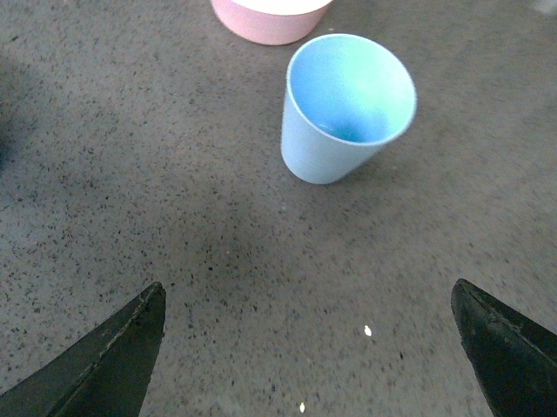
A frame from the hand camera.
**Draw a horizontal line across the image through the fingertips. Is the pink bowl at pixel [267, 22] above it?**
Yes.

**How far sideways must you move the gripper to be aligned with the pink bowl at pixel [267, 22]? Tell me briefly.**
18 millimeters to the left, roughly.

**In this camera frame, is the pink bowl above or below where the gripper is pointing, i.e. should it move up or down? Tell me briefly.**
The answer is up.

